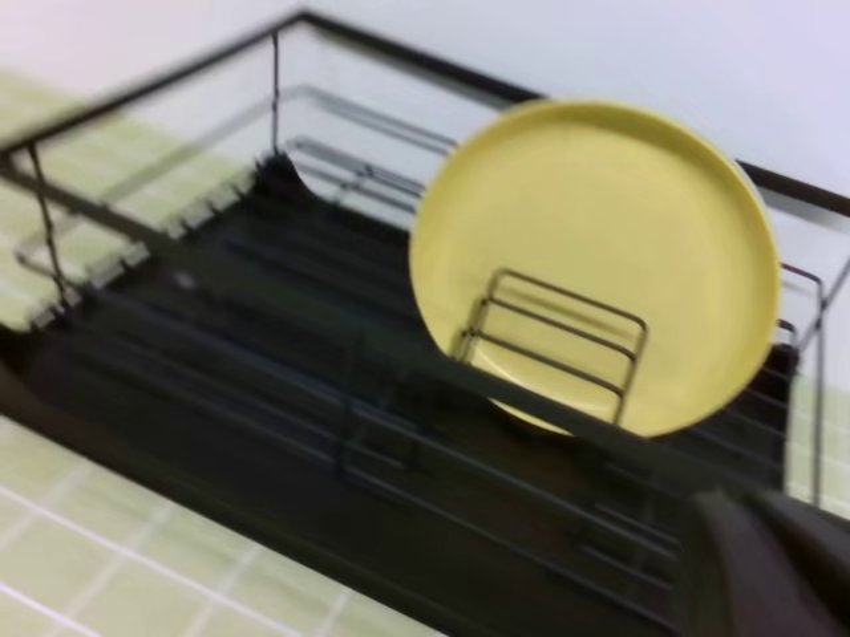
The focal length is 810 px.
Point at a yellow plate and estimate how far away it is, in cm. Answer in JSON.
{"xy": [600, 199], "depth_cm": 41.7}
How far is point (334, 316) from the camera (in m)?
0.329
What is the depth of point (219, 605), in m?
0.354
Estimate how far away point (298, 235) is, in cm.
58.9
